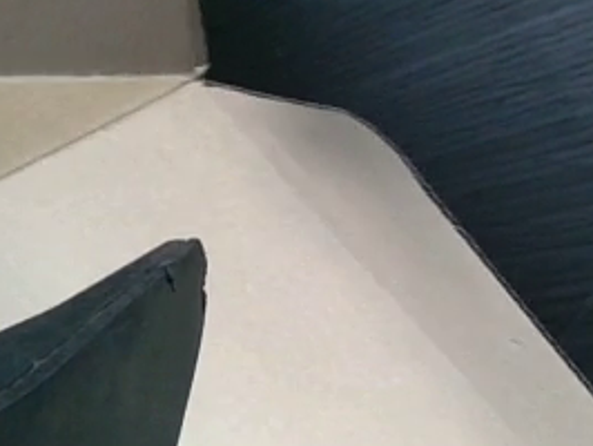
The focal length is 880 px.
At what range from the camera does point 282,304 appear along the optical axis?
0.874ft

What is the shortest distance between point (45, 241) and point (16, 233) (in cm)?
1.4

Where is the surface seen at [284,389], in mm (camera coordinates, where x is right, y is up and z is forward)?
(-3, -56, 304)

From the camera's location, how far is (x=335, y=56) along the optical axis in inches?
8.67

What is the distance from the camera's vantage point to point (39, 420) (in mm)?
92

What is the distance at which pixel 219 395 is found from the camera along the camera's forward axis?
33.8 cm

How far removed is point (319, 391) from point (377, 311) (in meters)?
0.059

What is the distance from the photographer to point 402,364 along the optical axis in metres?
0.252

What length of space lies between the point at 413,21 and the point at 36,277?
0.201m

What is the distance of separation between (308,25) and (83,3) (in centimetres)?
6.7

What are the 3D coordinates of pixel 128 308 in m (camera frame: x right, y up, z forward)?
(-0.021, -0.011, 0.117)

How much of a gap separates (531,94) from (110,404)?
119 mm

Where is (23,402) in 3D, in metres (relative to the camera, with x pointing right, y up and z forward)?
(-0.025, -0.017, 0.089)

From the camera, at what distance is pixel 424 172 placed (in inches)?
8.79

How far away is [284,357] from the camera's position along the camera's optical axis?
289mm

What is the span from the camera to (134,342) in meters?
0.119

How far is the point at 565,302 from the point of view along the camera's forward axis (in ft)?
0.720
